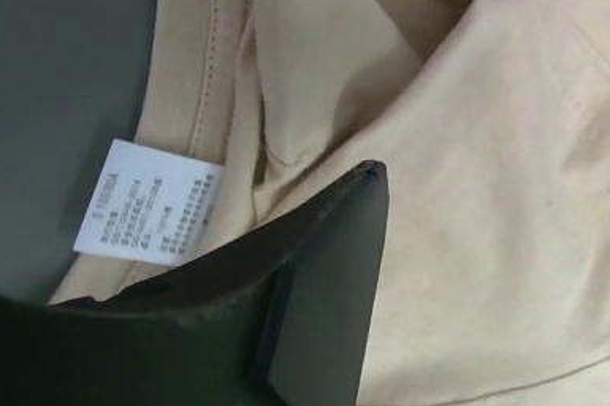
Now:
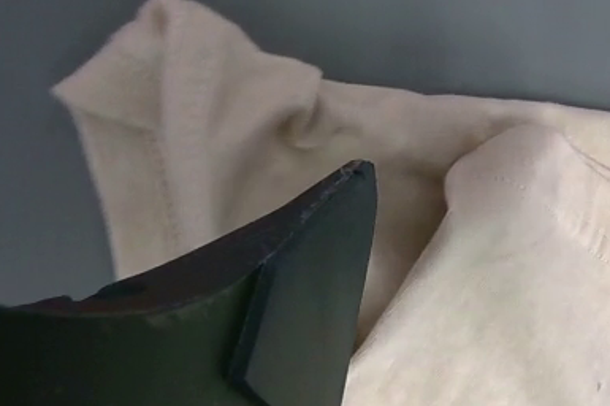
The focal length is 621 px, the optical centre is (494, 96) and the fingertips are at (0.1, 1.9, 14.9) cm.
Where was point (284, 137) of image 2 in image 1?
out of view
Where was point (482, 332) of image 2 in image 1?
[470, 130]
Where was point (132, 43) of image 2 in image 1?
out of view
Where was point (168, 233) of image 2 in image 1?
out of view
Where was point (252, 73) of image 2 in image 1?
out of view
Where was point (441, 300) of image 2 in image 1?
[442, 97]
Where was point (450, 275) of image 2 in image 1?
[453, 78]
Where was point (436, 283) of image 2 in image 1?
[441, 81]
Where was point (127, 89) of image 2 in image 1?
out of view
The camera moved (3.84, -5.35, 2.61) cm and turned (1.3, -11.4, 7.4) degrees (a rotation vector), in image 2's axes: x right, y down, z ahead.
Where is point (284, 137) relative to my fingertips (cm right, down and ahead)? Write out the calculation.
Match in image 1: out of view, so can't triangulate
Estimated depth ≈ 15.5 cm
Right of the camera = (x − centre x) × depth ÷ focal length = (284 − 494) × 15.5 ÷ 621 = -5.2 cm
Down from the camera = (y − centre y) × depth ÷ focal length = (137 − 96) × 15.5 ÷ 621 = 1.0 cm
Offset = (right, down, depth) − fingertips = (-5.2, 1.0, 15.5) − (0.1, 1.9, 14.9) = (-5.3, -0.9, 0.6) cm
Would closing now pinch that exact spot? no
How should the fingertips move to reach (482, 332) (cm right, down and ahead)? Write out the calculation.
Match in image 1: (470, 130)
Lens distortion: small
Corrected for the turn = (470, 130) rotated by (-1.3, 11.4, -7.4) degrees = (600, 139)
Shift in y = 139 − 332 = -193 px
Pixels from centre = 139 − 96 = 43 px
Depth = (focal length × move down − pixels from centre × move ahead) ÷ shift = (621 × (-5.35) − 43 × 2.61) ÷ (-193) = (-3322.35 − 112.23) ÷ (-193) = -3434.58 ÷ (-193) = 17.8 cm
Right of the camera = (x − centre x) × depth ÷ focal length = (482 − 494) × 17.8 ÷ 621 = -0.3 cm
Down from the camera = (y − centre y) × depth ÷ focal length = (332 − 96) × 17.8 ÷ 621 = 6.8 cm
Offset = (right, down, depth) − fingertips = (-0.3, 6.8, 17.8) − (0.1, 1.9, 14.9) = (-0.4, 4.9, 2.9) cm
Would closing now pinch that exact spot? no
